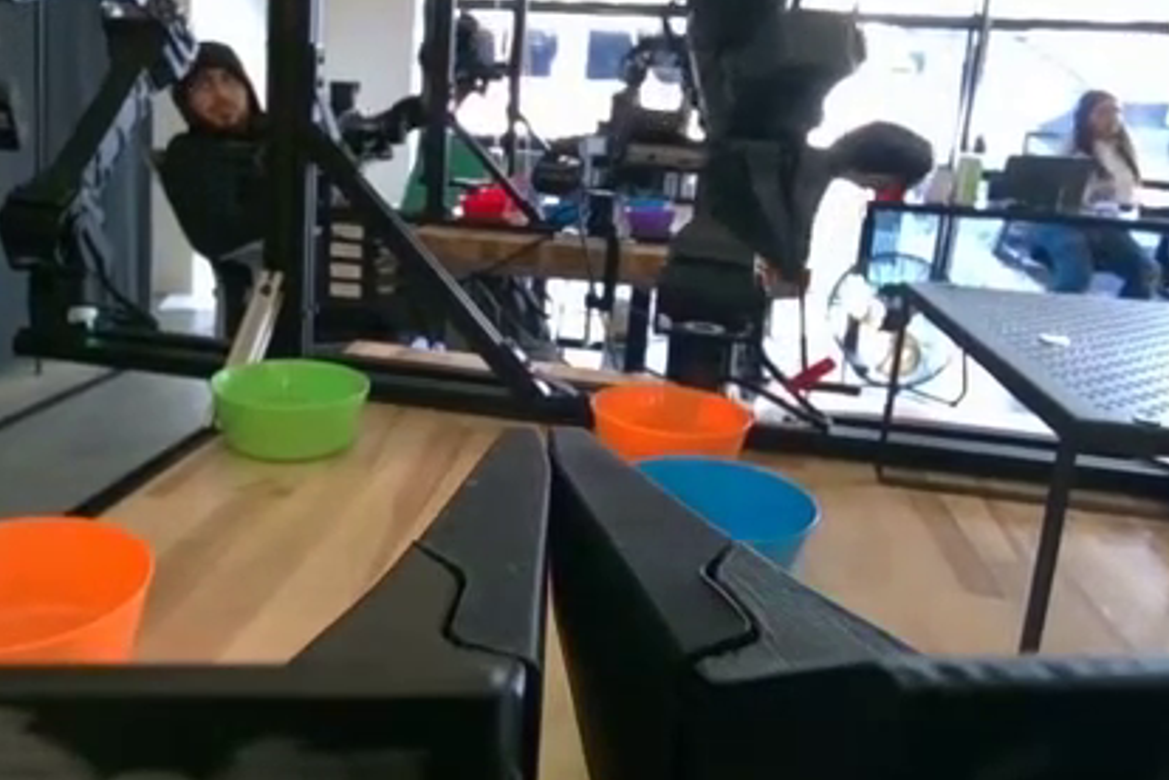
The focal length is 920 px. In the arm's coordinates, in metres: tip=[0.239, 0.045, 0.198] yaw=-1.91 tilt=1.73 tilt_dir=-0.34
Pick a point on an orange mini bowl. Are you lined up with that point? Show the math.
Orange mini bowl: at (21, 592)
Going straight down, the gripper lands: below the image
Offset right in the image ≈ -0.226 m
Offset up in the image ≈ 0.300 m
Image right, in the arm's axes = (cos(yaw), sin(yaw)) = (cos(-1.91), sin(-1.91)) = (-0.333, -0.943)
Image up, in the arm's axes = (-sin(yaw), cos(yaw)) = (0.943, -0.333)
Move = offset right * image right + offset up * image up = -0.226 * (-0.333, -0.943) + 0.300 * (0.943, -0.333) = (0.358, 0.113) m
Goal = tip + move = (0.239, 0.045) + (0.358, 0.113) = (0.597, 0.158) m
Distance to move = sqrt(0.358^2 + 0.113^2) = 0.375 m
Lined up (within 0.02 m)? 0.375 >= 0.02, so no
